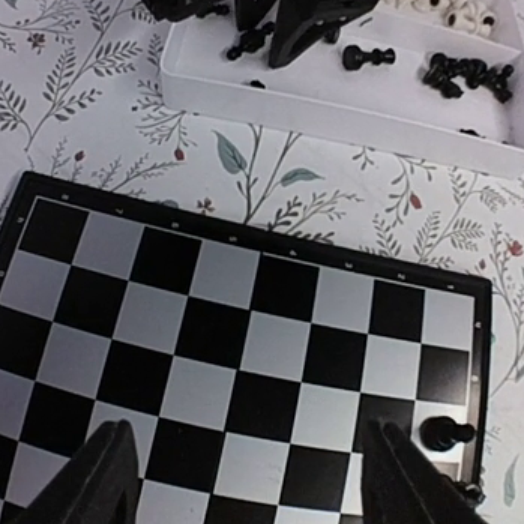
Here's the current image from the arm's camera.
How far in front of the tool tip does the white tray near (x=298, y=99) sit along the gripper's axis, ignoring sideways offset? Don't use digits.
Nine inches

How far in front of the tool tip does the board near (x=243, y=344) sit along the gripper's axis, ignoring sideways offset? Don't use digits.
Five inches

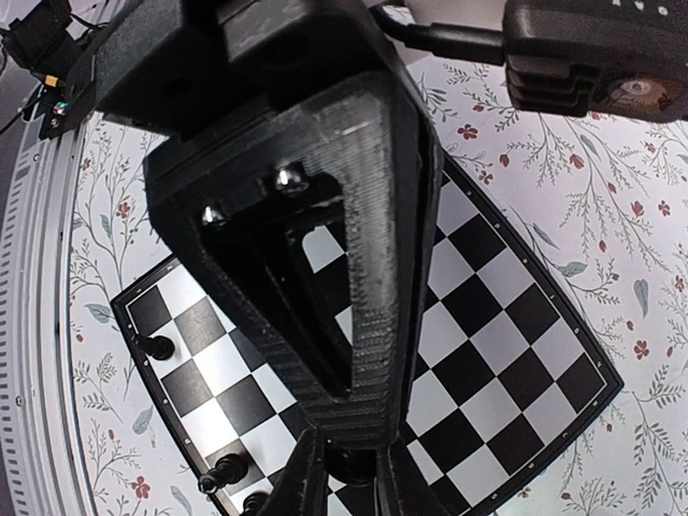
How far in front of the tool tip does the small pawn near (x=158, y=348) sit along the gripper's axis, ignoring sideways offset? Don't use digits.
Four inches

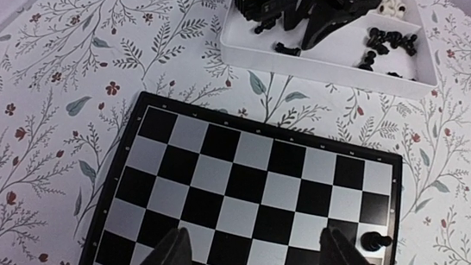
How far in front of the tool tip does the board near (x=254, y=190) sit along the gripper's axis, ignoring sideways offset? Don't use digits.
Five inches

